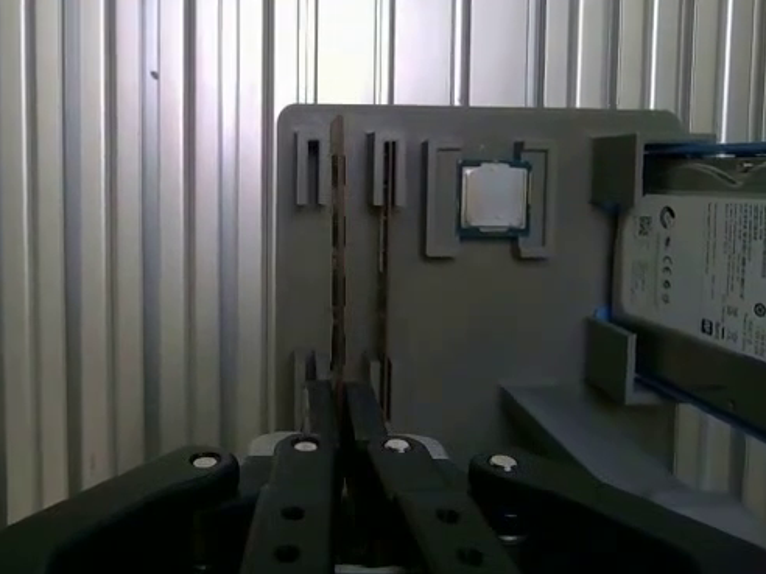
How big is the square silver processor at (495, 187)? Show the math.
Actual span ≈ 3.3 cm
Opposite edges: (495, 162), (495, 231)
Span in the image = 231 − 162 = 69 px
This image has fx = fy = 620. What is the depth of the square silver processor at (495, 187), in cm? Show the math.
Depth = focal length × actual span ÷ span in the image = 620 × 3.3 ÷ 69 = 29.7 cm
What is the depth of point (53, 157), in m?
0.31
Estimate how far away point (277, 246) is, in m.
0.31
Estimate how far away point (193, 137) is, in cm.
31.0
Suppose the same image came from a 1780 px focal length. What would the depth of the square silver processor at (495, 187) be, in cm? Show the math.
Depth = focal length × actual span ÷ span in the image = 1780 × 3.3 ÷ 69 = 85.1 cm
